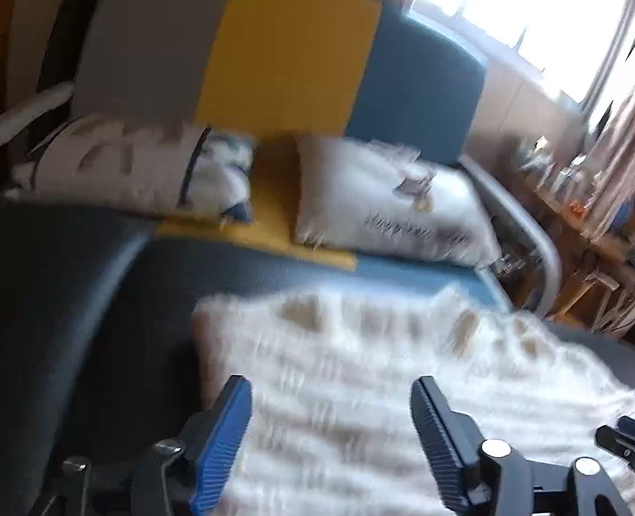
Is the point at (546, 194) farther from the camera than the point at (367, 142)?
yes

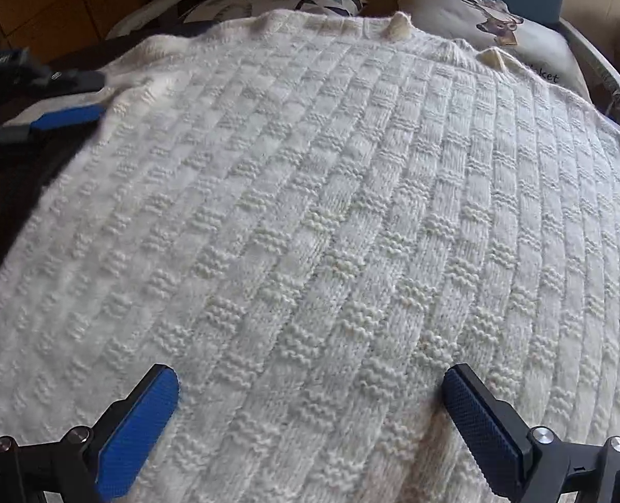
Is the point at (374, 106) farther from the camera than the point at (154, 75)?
no

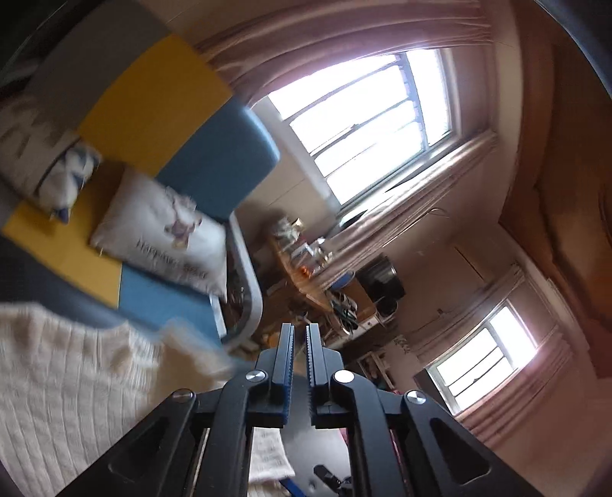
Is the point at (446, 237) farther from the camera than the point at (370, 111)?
yes

